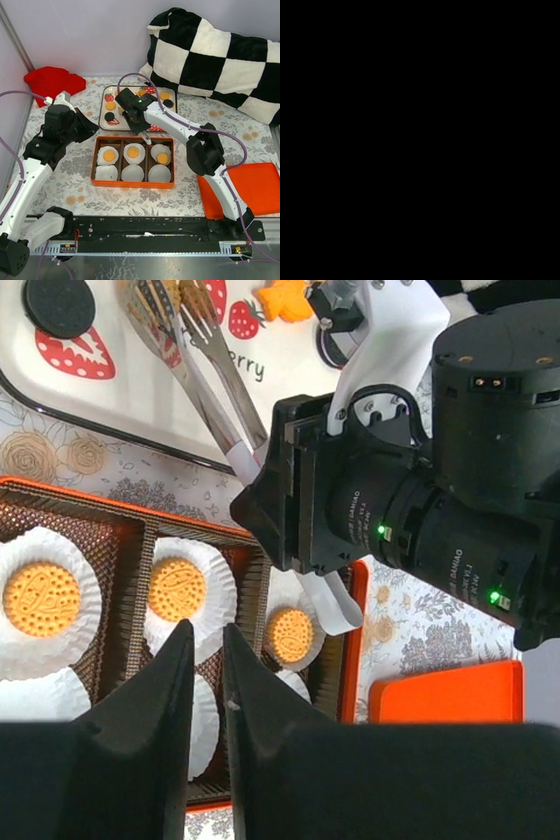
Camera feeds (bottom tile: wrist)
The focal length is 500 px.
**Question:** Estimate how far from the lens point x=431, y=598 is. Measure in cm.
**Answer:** Somewhere near 62.9 cm.

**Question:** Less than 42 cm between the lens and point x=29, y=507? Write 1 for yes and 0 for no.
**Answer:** 1

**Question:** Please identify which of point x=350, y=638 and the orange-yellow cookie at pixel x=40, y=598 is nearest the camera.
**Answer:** The closer one is the orange-yellow cookie at pixel x=40, y=598.

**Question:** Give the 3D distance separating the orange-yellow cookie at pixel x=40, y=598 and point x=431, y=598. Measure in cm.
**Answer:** approx 46.4 cm

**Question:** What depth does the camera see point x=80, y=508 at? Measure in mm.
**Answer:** 303 mm, roughly.

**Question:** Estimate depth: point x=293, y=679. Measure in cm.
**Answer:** 45.5 cm or so.

